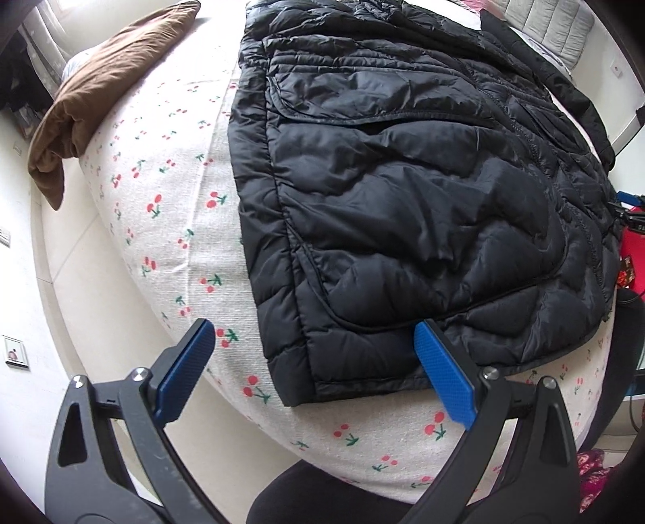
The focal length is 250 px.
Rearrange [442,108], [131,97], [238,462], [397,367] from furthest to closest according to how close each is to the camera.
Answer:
[238,462]
[131,97]
[442,108]
[397,367]

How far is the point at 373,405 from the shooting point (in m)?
0.12

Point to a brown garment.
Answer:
(100, 93)

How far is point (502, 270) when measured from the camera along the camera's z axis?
4.77 inches

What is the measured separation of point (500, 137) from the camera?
15.5 centimetres

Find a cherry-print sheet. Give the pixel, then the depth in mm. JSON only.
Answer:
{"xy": [168, 226], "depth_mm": 155}

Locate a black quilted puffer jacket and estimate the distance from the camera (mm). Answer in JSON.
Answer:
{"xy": [408, 201], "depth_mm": 135}

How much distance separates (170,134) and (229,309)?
170 mm

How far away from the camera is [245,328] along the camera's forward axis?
135 mm

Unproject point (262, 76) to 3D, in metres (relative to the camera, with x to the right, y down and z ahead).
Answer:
(-0.047, -0.170, 0.184)

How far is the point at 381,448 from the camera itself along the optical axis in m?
0.11

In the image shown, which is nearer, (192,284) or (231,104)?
(192,284)

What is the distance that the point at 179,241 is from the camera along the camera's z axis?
5.96 inches

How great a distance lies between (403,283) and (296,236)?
6.2 centimetres

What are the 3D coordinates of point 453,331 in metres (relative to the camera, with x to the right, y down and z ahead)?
(0.082, 0.043, 0.123)

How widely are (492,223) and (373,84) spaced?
14.6cm

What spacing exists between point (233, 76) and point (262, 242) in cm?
21.2

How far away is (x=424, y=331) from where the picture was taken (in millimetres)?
101

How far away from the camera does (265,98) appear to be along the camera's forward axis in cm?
17.7

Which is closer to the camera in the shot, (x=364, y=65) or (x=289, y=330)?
(x=289, y=330)
